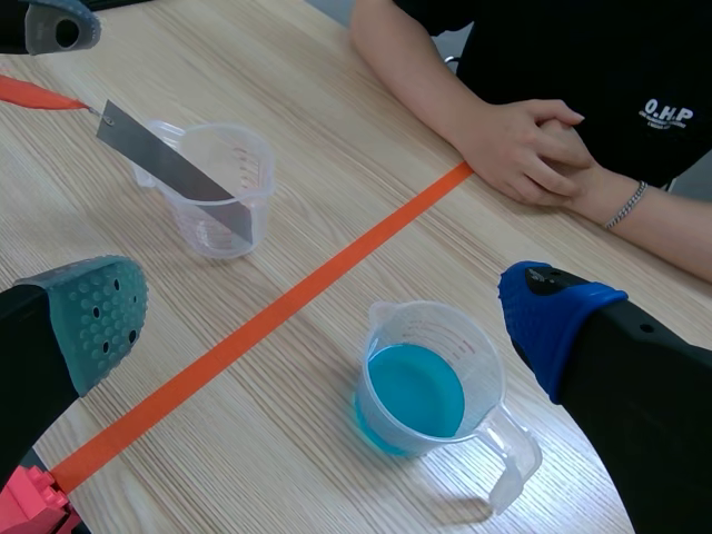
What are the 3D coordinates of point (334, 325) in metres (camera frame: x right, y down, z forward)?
(-0.024, 0.052, 0.375)

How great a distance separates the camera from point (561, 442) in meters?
0.35

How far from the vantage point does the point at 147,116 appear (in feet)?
1.58

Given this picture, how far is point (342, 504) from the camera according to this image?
11.71 inches

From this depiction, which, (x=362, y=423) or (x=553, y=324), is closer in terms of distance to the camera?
(x=553, y=324)

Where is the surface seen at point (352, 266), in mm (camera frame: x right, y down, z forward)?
(-10, 2, 413)

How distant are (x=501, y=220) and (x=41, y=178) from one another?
466 mm

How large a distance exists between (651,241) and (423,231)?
0.26m

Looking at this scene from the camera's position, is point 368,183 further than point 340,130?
No

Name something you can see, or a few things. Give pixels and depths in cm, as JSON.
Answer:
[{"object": "blue-liquid cup", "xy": [417, 383], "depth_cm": 33.4}]

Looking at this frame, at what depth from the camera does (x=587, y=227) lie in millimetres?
506

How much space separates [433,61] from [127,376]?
0.49m

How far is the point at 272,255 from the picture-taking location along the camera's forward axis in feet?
1.33

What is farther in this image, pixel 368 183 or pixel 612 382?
pixel 368 183

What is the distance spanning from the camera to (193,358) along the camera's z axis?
33.5 cm

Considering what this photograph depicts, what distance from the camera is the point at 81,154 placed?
1.418 feet

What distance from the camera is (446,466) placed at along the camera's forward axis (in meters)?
0.32

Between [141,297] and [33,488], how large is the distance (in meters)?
0.23
